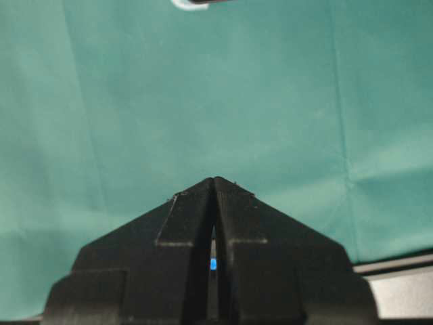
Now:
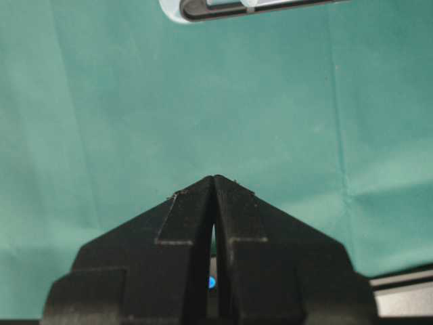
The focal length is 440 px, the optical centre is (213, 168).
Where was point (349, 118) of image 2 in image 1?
[350, 103]
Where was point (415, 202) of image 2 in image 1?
[416, 187]
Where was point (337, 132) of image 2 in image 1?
[339, 117]
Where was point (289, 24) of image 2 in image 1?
out of view
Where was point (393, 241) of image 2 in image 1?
[394, 225]
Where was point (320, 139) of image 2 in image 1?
[321, 125]
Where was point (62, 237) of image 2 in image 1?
[70, 221]
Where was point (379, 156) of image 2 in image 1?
[380, 142]
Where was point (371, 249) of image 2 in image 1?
[371, 233]
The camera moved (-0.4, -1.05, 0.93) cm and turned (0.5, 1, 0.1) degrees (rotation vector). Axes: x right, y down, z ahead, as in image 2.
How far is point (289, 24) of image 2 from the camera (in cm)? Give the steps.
Same point in image 1: out of view, so can't triangulate
Estimated depth: about 38.6 cm
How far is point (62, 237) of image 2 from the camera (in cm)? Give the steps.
Same point in image 1: (70, 221)
Lens distortion: small
With the camera's turn undone = (70, 221) rotated by (-0.5, -1, -0.1) degrees = (61, 225)
Parallax in y = 225 - 237 = -12 px
Pixels from centre = 225 - 168 = 57 px
Depth = (focal length * move down - pixels from centre * move ahead) / parallax = (440 * (-1.05) - 57 * 0.93) / (-12) = (-462 - 53.01) / (-12) = -515.01 / (-12) = 42.9 cm
